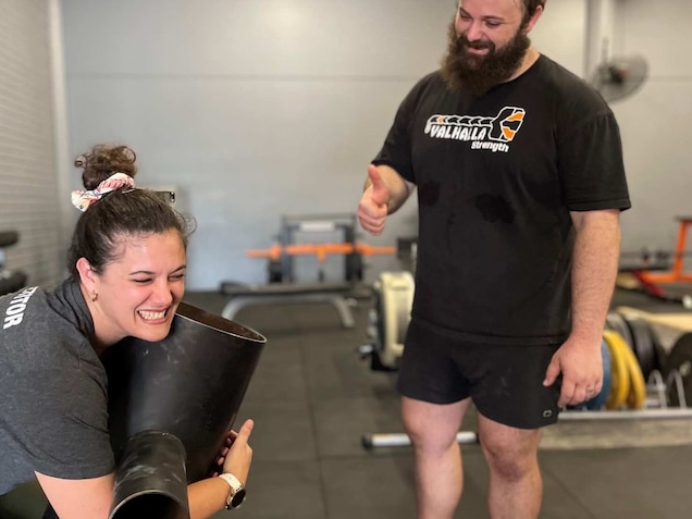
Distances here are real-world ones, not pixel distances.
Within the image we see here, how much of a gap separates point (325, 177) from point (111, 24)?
2.59 metres

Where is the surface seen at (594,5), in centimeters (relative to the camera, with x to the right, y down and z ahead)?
(268, -274, 676)

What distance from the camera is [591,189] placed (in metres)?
1.28

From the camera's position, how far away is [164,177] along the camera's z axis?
6.50 m

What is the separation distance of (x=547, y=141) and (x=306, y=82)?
218 inches

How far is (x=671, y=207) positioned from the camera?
7.19 meters

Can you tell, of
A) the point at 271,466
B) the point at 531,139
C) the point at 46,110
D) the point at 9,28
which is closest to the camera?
the point at 531,139

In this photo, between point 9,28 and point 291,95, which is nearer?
point 9,28

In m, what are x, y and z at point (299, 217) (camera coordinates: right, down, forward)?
(-0.48, -0.44, 6.59)

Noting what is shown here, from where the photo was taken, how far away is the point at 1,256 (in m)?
4.45

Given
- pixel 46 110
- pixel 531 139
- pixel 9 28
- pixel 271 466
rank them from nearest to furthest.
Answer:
pixel 531 139 → pixel 271 466 → pixel 9 28 → pixel 46 110

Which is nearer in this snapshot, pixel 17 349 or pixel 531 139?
pixel 17 349

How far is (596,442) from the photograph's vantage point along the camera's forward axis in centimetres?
260

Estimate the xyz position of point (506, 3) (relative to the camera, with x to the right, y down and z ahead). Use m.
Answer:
(0.33, -0.53, 1.30)

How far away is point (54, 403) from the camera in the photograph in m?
0.90

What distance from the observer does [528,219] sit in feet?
4.50

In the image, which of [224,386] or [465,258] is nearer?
[224,386]

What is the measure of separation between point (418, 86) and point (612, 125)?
0.54 meters

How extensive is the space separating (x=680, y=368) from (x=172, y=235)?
9.01 feet

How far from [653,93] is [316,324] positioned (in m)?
4.84

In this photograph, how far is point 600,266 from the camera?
1.32 metres

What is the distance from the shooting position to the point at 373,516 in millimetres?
2036

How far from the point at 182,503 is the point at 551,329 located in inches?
35.2
